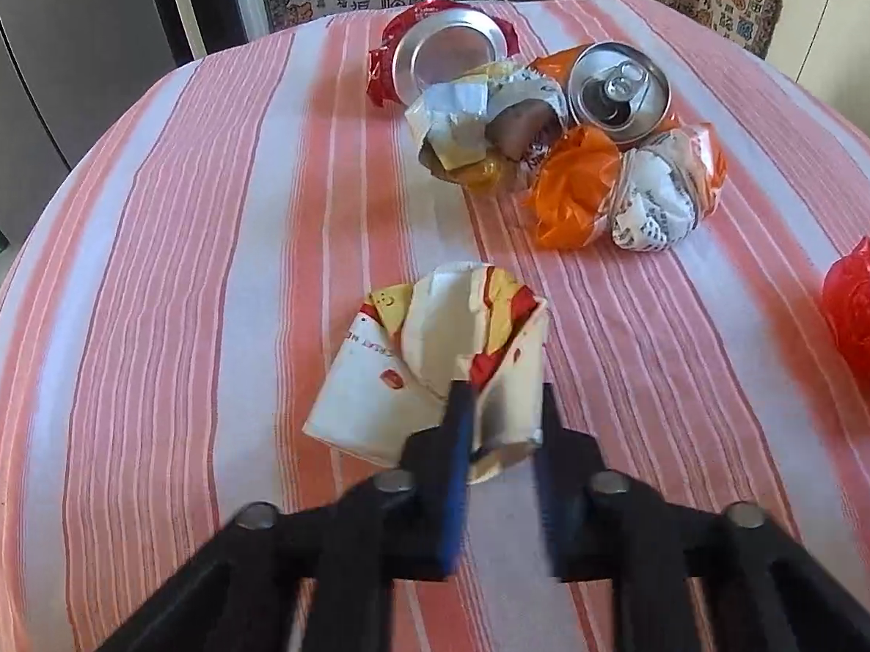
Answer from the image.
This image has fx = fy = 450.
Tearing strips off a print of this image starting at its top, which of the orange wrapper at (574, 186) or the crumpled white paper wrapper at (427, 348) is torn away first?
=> the orange wrapper
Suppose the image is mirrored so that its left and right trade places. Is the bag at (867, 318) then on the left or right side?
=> left
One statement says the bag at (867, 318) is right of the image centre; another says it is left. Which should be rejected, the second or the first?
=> the second
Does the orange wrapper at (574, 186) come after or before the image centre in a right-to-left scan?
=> before
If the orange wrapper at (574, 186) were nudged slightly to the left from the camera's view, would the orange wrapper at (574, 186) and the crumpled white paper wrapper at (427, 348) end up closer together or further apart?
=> closer together
